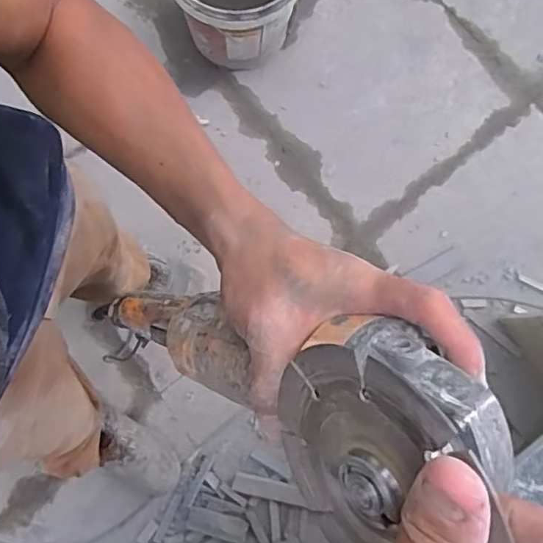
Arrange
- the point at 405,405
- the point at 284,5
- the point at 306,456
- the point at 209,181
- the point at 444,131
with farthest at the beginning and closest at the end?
the point at 444,131 → the point at 284,5 → the point at 209,181 → the point at 306,456 → the point at 405,405

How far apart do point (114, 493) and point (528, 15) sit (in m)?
1.54

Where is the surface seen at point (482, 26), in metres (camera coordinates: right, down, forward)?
(0.553, -0.651, 1.451)

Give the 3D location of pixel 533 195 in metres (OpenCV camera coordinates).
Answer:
(0.631, -0.191, 1.386)

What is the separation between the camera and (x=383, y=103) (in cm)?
143.4

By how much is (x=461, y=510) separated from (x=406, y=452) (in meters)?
0.03

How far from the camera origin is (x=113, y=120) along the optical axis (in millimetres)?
341

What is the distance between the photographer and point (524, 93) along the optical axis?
4.749 feet

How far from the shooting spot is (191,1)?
112.7 centimetres

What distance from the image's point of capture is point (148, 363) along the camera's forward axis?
4.320ft

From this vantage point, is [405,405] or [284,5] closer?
[405,405]

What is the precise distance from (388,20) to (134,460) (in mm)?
1238

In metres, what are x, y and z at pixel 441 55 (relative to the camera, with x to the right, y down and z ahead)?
(0.445, -0.571, 1.450)

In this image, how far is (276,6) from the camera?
112.7cm

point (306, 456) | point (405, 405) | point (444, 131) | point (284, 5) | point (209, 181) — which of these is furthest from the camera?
point (444, 131)

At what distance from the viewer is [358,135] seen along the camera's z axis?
142.8 centimetres

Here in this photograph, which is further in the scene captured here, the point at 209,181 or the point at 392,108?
the point at 392,108

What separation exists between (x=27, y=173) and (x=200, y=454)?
0.94m

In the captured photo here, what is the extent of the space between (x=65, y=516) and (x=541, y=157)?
1.39 m

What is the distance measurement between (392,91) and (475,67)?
0.22 m

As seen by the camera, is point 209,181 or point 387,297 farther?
point 209,181

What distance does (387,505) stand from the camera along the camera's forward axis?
215mm

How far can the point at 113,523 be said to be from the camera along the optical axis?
1273 millimetres
